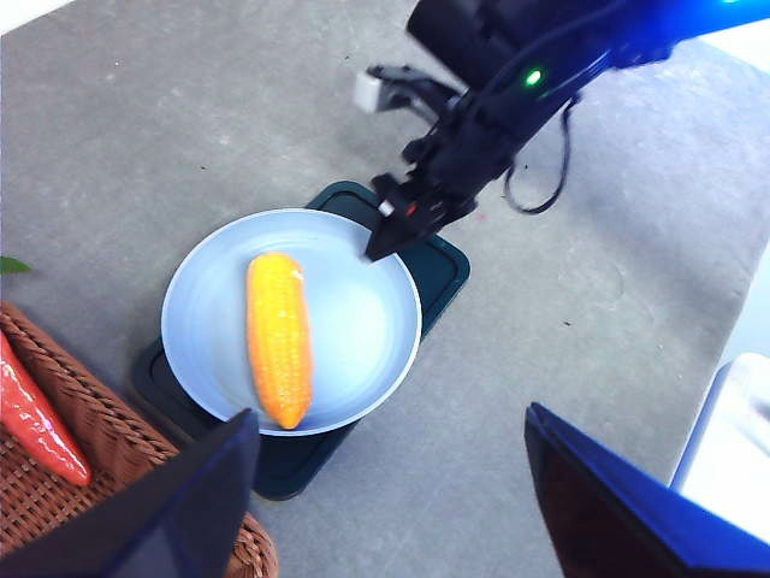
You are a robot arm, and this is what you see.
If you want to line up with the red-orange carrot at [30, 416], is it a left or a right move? left
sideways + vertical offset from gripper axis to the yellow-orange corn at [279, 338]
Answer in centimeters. 8.8 cm left and 10.9 cm down
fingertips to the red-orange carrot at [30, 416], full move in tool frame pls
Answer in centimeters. 23.6 cm left, 13.0 cm down and 19.9 cm forward
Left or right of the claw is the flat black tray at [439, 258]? right
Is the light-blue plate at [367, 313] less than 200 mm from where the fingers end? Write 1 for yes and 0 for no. 0
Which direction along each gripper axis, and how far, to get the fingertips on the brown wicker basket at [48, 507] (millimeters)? 229 mm left, 190 mm down and 183 mm forward
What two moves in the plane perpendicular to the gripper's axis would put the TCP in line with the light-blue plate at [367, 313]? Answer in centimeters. 2.4 cm left and 11.4 cm down
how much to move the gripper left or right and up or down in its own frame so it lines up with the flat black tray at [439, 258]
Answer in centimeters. 4.2 cm right and 8.2 cm down
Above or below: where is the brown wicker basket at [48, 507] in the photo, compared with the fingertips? below
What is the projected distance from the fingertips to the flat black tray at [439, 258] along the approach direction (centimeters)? about 38.9 cm
